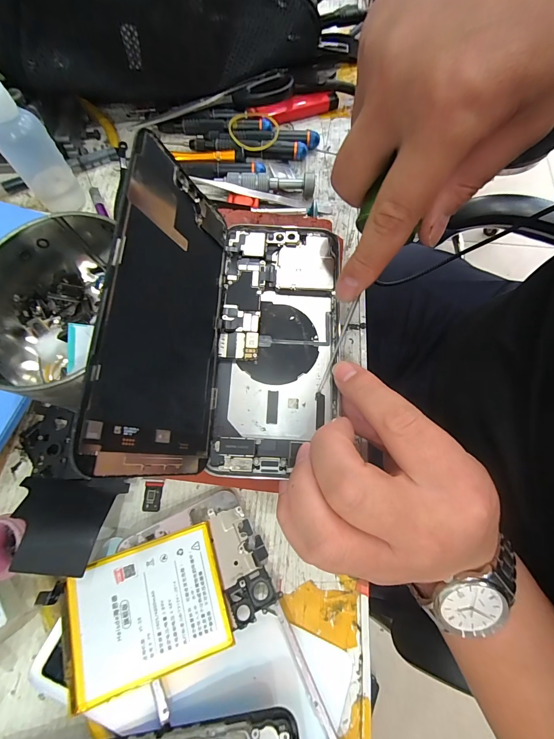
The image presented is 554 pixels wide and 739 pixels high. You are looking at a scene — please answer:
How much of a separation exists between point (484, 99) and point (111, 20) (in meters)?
0.285

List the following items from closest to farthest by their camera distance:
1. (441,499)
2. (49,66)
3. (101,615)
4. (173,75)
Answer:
(441,499) → (101,615) → (49,66) → (173,75)

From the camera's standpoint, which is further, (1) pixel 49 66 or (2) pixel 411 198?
(1) pixel 49 66

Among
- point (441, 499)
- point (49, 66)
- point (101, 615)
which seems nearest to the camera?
point (441, 499)

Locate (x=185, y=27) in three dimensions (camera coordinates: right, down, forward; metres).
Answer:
(-0.075, -0.279, 0.257)

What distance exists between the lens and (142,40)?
0.252 metres

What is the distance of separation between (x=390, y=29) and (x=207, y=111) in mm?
229

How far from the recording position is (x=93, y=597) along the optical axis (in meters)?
0.164

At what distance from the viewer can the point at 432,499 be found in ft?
0.454

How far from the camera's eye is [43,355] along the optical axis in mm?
171

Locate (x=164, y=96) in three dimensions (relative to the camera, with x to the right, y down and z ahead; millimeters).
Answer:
(-102, -248, 286)

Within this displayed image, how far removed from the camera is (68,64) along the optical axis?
24.4cm

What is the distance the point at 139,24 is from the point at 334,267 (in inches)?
9.88

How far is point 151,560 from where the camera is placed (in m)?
0.173

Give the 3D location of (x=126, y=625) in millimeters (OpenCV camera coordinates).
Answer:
(-77, 131, 161)

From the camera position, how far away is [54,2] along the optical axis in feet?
0.722

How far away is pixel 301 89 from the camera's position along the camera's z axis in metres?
0.307

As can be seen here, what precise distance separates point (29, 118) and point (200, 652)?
1.137 feet

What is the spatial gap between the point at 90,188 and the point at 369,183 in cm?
24.3

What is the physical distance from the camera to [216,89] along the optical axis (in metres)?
0.296

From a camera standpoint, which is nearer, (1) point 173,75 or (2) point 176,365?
(2) point 176,365

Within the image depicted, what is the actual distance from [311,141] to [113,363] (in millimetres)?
283

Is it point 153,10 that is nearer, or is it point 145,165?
point 145,165
